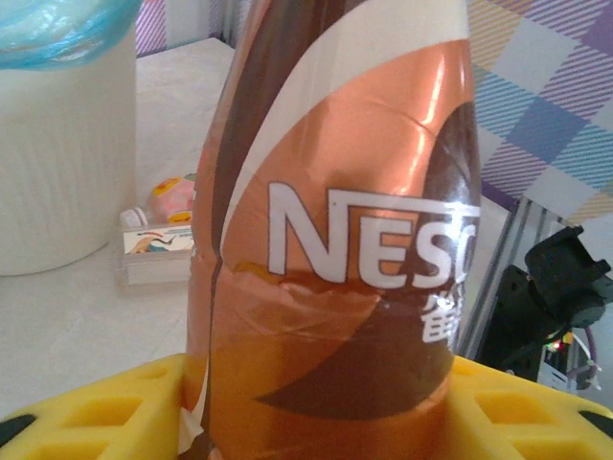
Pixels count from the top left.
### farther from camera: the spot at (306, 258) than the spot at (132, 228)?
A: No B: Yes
A

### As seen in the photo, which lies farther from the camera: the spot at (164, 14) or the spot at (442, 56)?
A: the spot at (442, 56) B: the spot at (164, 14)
B

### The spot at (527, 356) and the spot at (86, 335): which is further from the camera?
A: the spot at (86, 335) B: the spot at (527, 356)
B

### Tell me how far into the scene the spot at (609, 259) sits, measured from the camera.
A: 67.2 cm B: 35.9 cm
B

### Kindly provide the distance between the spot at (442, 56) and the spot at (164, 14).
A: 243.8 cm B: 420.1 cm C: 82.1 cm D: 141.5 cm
C

